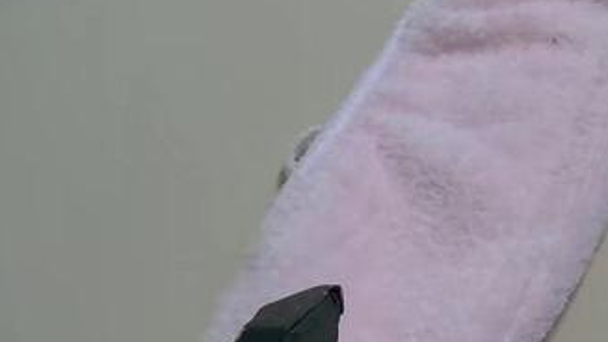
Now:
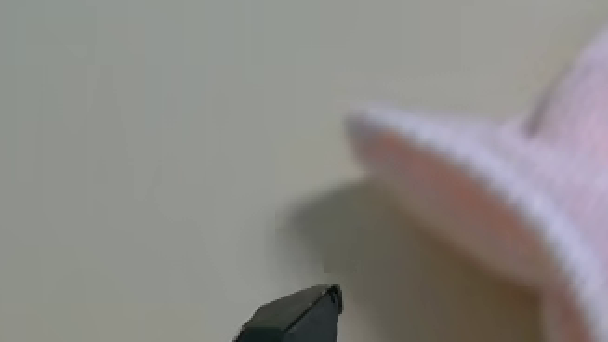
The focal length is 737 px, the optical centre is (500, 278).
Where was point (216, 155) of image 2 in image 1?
[93, 339]
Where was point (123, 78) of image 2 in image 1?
out of view
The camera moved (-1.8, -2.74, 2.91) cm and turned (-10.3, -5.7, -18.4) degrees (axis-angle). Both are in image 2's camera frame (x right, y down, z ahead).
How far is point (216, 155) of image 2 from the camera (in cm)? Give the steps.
Match in image 1: (93, 339)
Lens distortion: small
Without the rotation = (93, 339) rotated by (10.3, 5.7, 18.4) degrees = (200, 92)
Shift in y = 92 - 155 = -63 px
Pixels from centre = 92 - 278 = -186 px
Depth = (focal length * move down - pixels from centre * move ahead) / shift = (737 * (-2.74) - (-186) * 2.91) / (-63) = (-2019.38 - (-541.26)) / (-63) = -1478.12 / (-63) = 23.5 cm
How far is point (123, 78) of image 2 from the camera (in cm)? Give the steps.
Match in image 1: out of view, so can't triangulate
Depth ≈ 25.3 cm
